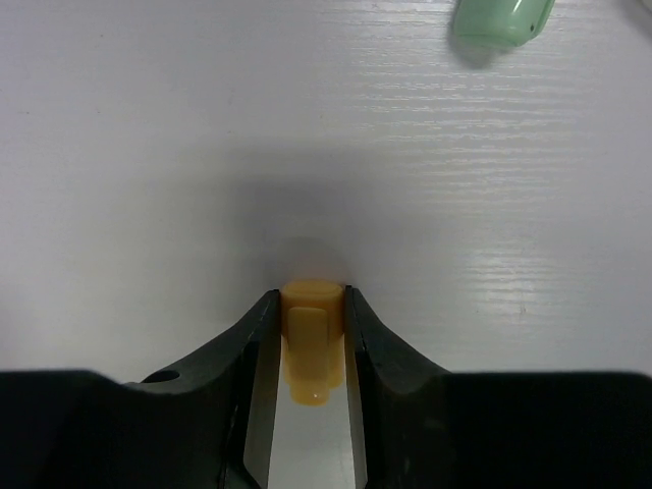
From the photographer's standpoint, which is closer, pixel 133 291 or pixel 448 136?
pixel 448 136

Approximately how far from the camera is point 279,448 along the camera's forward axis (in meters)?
0.182

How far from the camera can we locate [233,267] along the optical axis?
15.4 cm

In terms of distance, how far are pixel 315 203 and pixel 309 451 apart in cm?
11.5

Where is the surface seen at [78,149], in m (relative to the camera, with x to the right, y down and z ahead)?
(-0.089, -0.035, 0.143)

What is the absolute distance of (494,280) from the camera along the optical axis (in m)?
0.147

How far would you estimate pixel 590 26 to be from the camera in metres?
0.118

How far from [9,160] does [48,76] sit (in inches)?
1.41

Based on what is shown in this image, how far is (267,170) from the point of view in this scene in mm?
140

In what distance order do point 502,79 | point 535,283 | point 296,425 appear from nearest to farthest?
1. point 502,79
2. point 535,283
3. point 296,425

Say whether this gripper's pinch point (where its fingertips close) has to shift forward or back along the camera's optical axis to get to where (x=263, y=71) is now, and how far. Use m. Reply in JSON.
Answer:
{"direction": "back", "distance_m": 0.020}

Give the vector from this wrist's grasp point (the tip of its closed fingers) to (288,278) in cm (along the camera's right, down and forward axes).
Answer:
(-1.0, -0.7, 0.4)

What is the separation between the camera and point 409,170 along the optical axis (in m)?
0.136

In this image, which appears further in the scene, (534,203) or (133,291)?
(133,291)

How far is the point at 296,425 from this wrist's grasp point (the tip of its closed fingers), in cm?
6.6

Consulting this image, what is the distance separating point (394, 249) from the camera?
0.480ft

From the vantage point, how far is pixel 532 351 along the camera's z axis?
6.13 inches

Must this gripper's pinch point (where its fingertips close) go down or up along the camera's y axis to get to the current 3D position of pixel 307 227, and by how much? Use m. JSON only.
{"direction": "up", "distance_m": 0.026}

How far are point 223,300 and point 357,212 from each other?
0.208 feet

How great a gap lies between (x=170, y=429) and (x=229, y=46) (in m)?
0.118

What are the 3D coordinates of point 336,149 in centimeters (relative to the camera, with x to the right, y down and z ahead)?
(0.3, -3.3, 13.6)

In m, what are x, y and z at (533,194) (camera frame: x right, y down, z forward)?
(0.070, -0.018, 0.136)

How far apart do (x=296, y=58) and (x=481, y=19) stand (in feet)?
0.181

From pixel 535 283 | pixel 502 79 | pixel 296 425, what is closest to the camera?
pixel 502 79

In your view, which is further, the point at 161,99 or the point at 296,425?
the point at 296,425

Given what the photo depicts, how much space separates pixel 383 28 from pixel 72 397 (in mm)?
126

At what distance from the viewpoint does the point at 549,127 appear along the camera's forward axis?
128mm
